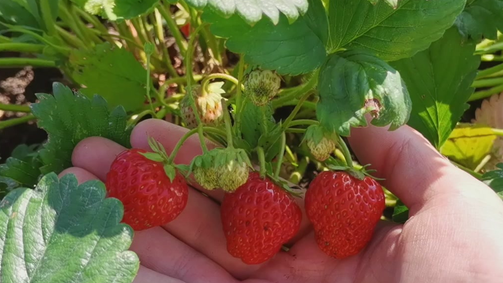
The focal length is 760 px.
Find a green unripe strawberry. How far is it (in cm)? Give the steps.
Location: (221, 168)
Edge pixels: (191, 172), (250, 165)
Size in the image = sqrt((250 - 191)^2 + (172 - 165)^2) = 59 px
Actual size ≈ 1.9 cm
Depth = focal length * actual size / size in the image = 760 * 1.9 / 59 = 24.5 cm
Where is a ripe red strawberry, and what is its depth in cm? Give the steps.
Location: (258, 220)
Edge pixels: (244, 261), (272, 181)
Size in the image = sqrt((272 - 244)^2 + (261 - 181)^2) = 85 px
Actual size ≈ 2.9 cm
Depth = focal length * actual size / size in the image = 760 * 2.9 / 85 = 25.9 cm
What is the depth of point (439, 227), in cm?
25.8
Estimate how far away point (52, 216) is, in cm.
23.3
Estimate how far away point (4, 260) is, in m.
0.23
